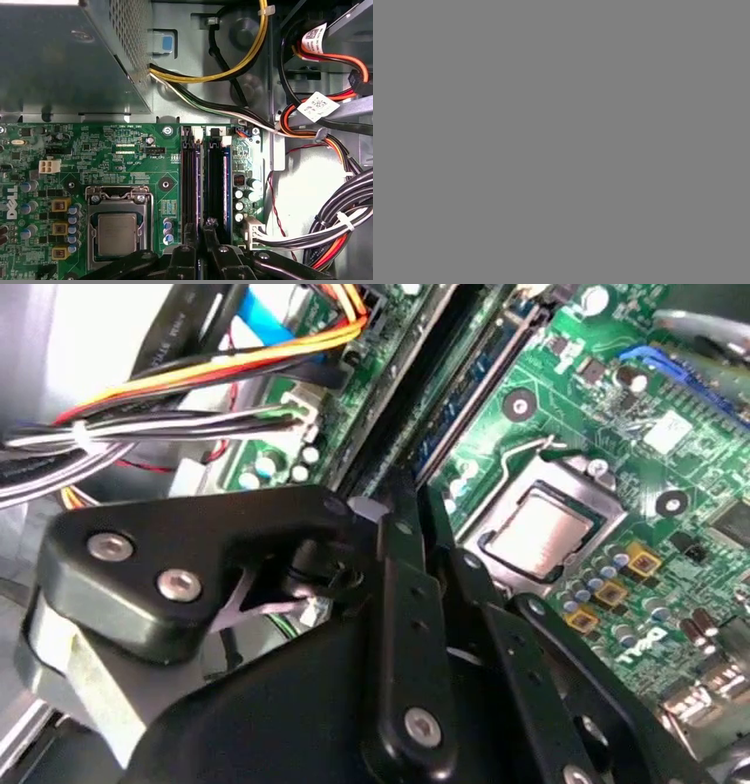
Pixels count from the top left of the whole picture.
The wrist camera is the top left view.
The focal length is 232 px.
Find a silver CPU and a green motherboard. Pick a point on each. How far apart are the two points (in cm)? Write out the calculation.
Silver CPU: pixel (120, 233), depth: about 18.0 cm
Green motherboard: pixel (88, 152), depth: about 18.6 cm
Difference across the image: about 6.8 cm
Depth difference = 18.6 - 18.0 = 0.6 cm
Straight-line distance = sqrt(difference across the image^2 + depth difference^2) = sqrt(6.8^2 + 0.6^2) = 6.8 cm
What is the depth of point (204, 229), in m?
0.143
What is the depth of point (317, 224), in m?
0.151
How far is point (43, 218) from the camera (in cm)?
18.2
